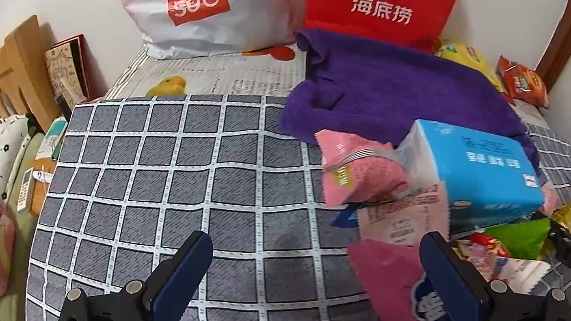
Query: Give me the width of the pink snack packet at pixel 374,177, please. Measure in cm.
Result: 5.4
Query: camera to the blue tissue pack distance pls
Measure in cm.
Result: 18.0
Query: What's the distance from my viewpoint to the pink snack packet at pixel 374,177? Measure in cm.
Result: 17.0
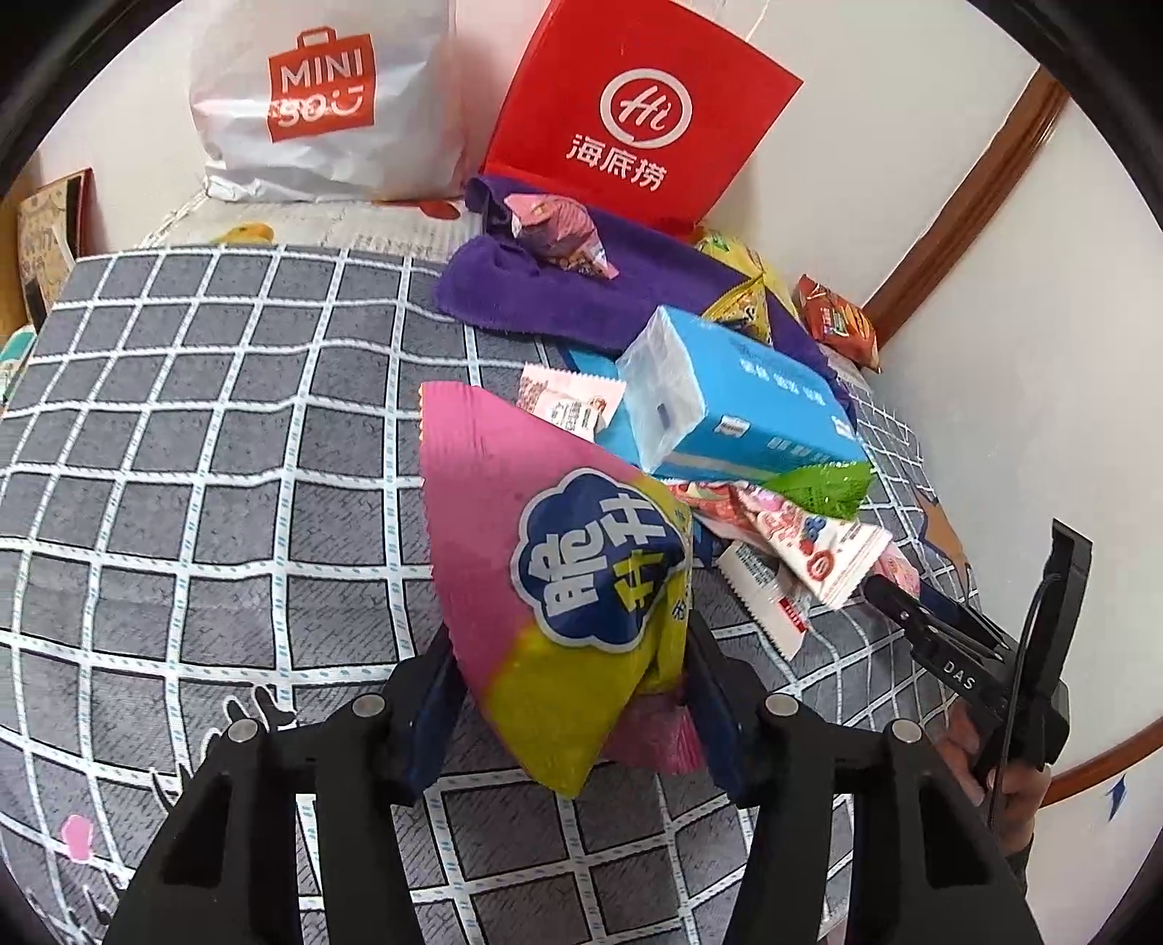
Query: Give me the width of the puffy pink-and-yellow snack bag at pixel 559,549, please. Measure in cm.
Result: 5.1
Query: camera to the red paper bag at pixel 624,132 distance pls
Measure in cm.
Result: 29.8
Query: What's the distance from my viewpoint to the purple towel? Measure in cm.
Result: 21.9
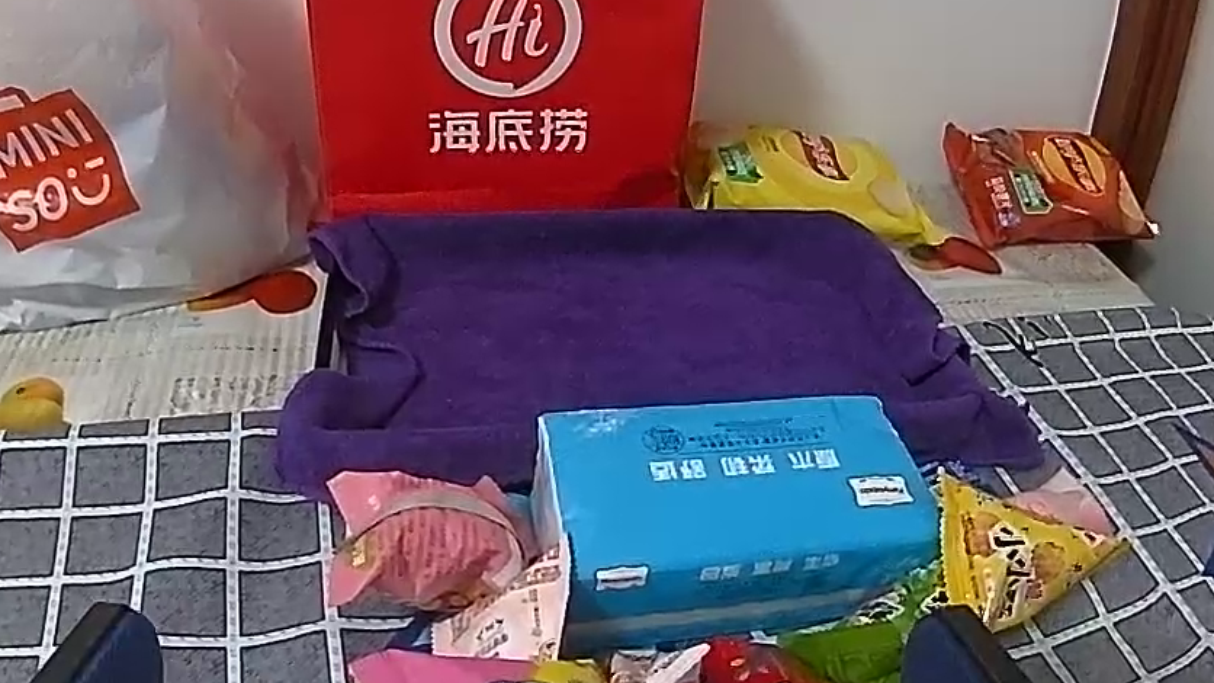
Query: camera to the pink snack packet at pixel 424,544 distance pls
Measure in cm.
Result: 32.0
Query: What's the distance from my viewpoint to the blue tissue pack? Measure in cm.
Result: 32.5
